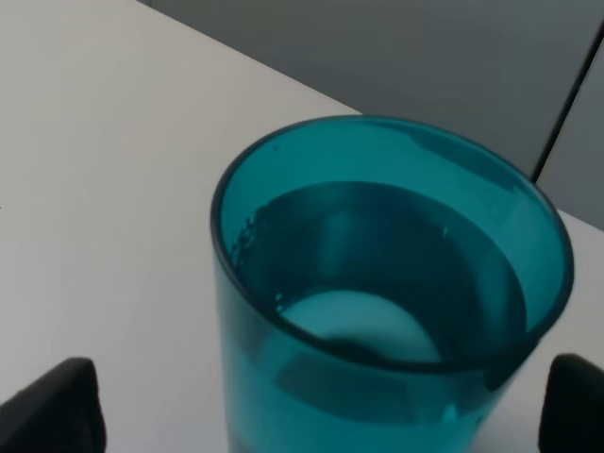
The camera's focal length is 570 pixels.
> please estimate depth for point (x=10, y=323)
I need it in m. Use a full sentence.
Point (x=10, y=323) is at a depth of 0.209 meters.
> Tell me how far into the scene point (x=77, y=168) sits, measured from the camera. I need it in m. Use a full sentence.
The estimated depth of point (x=77, y=168) from the camera is 0.265 meters.
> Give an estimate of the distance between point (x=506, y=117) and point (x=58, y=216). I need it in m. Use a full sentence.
The straight-line distance between point (x=506, y=117) and point (x=58, y=216) is 0.301 meters.
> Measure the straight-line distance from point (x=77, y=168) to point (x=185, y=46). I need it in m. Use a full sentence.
The Euclidean distance from point (x=77, y=168) to point (x=185, y=46) measures 0.116 meters.
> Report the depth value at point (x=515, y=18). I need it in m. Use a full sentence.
Looking through the camera, point (x=515, y=18) is about 0.361 meters away.
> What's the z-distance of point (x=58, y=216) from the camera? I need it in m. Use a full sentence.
The photo places point (x=58, y=216) at a depth of 0.245 meters.
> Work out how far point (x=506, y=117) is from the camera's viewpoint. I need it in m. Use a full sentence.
The camera is separated from point (x=506, y=117) by 0.405 meters.
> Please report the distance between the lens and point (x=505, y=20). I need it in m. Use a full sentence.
The camera is separated from point (x=505, y=20) by 0.366 meters.
